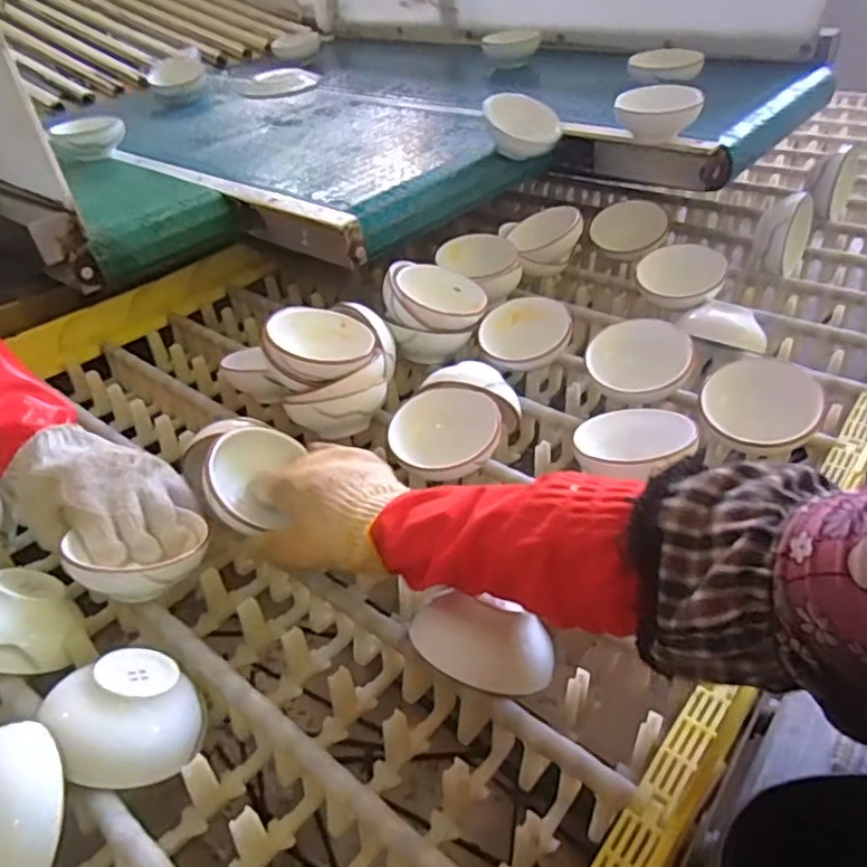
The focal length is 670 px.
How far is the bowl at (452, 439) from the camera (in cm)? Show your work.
Edges: (386, 434), (503, 434)
Real size: about 11.2 cm
Size in the image = 503 - 386 = 117 px
Depth = focal length * real size / size in the image = 670 * 11.2 / 117 = 64.1 cm
